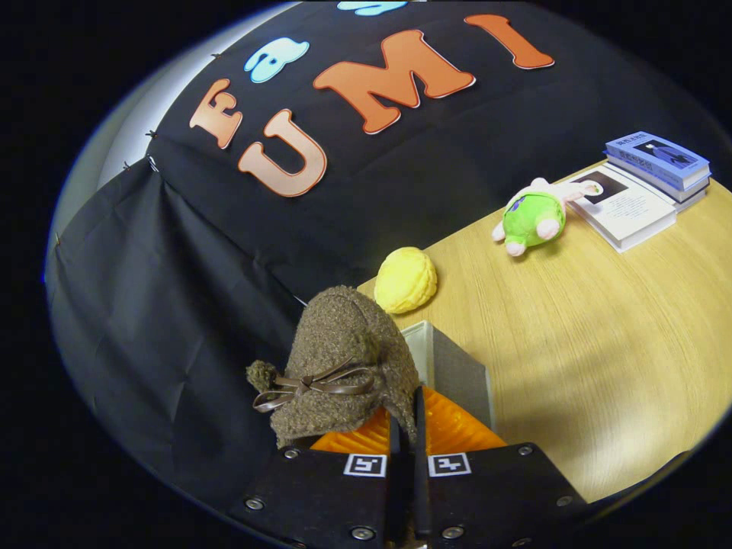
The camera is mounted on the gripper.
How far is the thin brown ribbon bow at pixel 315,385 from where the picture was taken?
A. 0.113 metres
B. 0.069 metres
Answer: A
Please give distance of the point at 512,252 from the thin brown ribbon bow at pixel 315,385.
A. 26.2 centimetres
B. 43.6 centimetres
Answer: B
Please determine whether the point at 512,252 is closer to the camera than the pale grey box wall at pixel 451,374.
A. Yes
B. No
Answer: B
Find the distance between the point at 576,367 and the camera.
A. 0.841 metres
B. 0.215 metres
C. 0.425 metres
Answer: B
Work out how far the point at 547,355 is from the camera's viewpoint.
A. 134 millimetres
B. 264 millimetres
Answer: B
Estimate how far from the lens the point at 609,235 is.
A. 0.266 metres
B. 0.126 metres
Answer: A
